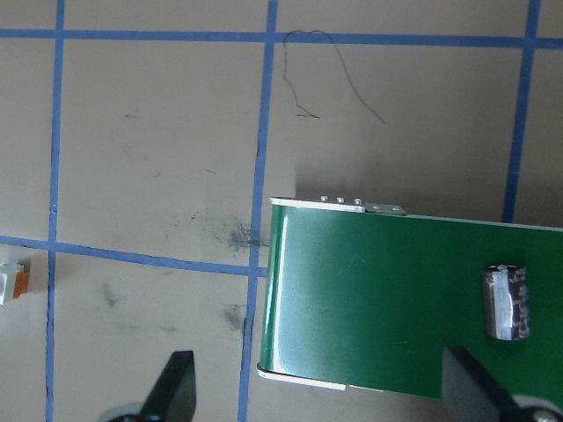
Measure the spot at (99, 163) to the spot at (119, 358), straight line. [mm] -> 224 millimeters
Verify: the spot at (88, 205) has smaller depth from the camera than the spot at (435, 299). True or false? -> false
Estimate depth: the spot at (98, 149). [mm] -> 455 millimeters
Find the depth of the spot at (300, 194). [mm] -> 418 millimeters
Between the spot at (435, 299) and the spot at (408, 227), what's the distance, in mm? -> 64 millimeters
